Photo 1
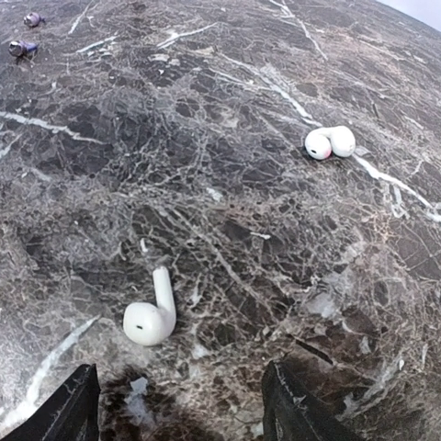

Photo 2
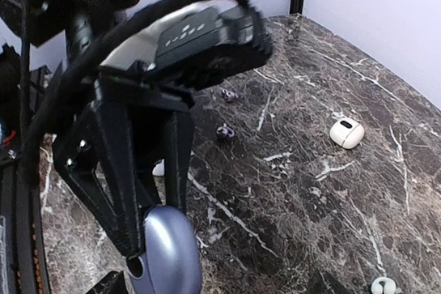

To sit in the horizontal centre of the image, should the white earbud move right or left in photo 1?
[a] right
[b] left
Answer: [a] right
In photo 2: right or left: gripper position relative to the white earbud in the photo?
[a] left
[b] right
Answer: [a] left
